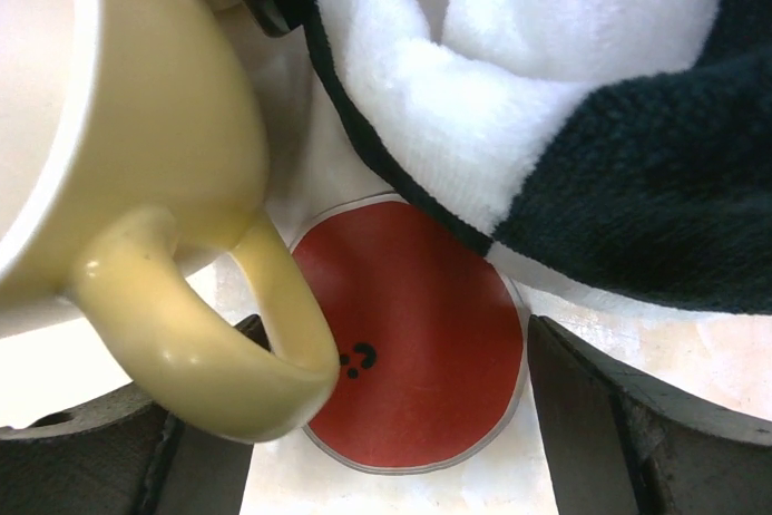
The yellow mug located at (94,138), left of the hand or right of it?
left
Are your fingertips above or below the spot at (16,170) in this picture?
below
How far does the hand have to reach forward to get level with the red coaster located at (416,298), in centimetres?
0.8cm
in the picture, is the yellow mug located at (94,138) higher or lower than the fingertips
higher
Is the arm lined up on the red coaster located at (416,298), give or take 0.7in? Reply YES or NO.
YES
